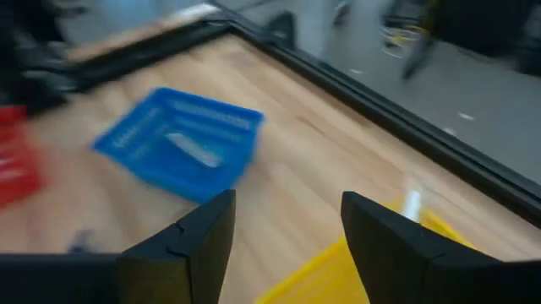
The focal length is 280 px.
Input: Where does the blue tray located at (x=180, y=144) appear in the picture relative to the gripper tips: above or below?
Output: above
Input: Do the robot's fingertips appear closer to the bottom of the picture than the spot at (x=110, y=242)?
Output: no
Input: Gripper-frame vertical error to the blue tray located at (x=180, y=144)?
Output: down 2.1 in
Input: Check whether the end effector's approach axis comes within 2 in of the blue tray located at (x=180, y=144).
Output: no
